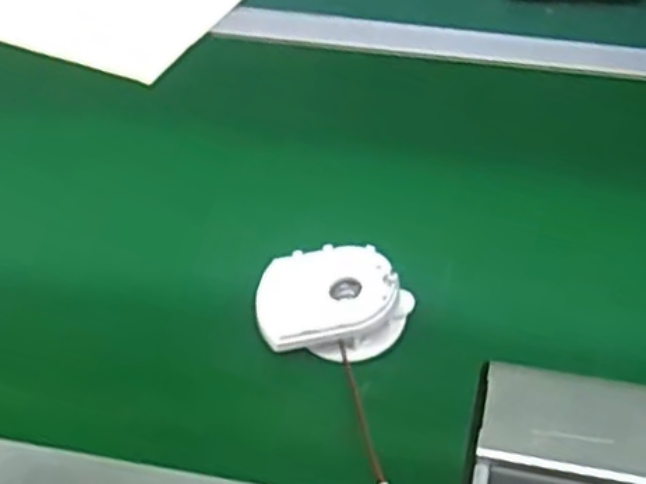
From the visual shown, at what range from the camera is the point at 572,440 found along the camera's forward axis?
284mm

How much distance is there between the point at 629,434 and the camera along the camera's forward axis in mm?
284

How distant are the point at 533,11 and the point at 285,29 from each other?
230 millimetres

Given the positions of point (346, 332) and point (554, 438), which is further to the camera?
point (346, 332)

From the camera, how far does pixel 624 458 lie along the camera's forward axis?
27.8 cm

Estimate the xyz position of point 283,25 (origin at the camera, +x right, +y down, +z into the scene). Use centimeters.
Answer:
(-3.4, -19.1, 77.7)

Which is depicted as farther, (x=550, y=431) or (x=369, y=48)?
(x=369, y=48)

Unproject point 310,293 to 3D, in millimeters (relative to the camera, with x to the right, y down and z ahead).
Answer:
(-7, 29, 508)

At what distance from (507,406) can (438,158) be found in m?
0.486

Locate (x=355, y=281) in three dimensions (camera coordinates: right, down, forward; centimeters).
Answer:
(1.9, 2.2, 50.8)

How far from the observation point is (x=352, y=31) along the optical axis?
2.521 feet

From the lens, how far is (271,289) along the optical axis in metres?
0.511

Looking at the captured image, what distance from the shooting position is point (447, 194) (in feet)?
2.498

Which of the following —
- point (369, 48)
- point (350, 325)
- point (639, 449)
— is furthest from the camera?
point (369, 48)

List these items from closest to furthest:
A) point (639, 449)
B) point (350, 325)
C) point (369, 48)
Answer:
point (639, 449) → point (350, 325) → point (369, 48)

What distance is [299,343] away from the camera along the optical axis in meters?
0.486

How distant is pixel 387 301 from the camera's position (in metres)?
0.492

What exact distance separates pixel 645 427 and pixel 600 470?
0.023m

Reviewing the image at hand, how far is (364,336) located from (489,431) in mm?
210

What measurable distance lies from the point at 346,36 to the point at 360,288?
0.333 m

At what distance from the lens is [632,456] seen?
278 millimetres

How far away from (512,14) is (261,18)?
0.230m

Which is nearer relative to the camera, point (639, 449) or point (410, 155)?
point (639, 449)
